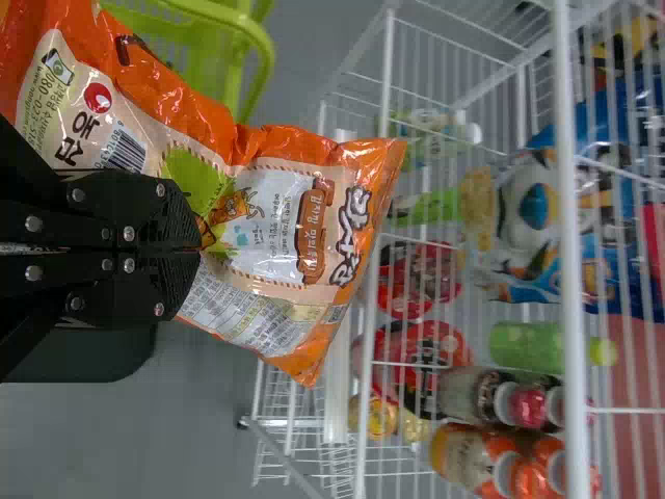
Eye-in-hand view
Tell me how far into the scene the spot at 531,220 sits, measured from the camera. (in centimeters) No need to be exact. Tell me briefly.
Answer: 46 cm, roughly.
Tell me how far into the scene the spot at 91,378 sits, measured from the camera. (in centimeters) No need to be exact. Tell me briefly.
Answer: 66 cm, roughly.
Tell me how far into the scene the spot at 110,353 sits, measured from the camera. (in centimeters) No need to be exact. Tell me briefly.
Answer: 68 cm, roughly.
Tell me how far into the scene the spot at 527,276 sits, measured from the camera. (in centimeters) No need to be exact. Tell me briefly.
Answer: 46 cm, roughly.
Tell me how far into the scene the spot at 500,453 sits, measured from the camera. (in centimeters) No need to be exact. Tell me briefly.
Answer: 41 cm, roughly.
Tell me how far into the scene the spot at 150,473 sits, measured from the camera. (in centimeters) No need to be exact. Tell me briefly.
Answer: 92 cm, roughly.
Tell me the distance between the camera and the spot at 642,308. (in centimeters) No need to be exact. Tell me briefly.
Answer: I'd estimate 38 cm.
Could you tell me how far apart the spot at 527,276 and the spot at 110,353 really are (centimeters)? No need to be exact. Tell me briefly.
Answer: roughly 65 cm
